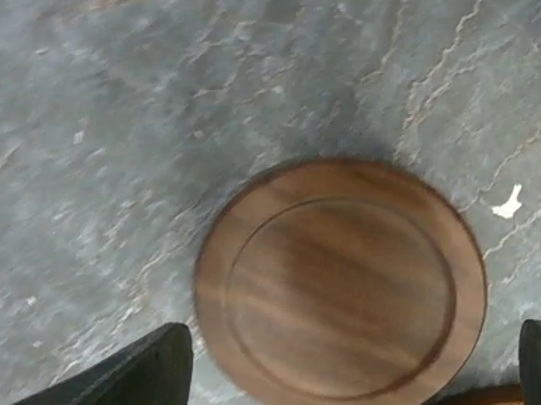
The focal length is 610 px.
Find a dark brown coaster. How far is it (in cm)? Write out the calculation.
Pixel: (340, 290)
Edge pixels: (195, 291), (485, 291)
Size in pixels = 485 - 195 = 290 px
Actual size ≈ 8.7 cm
Depth = focal length * actual size / size in pixels = 610 * 8.7 / 290 = 18.3 cm
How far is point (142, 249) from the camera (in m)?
0.19
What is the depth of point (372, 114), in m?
0.17
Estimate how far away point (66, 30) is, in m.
0.16
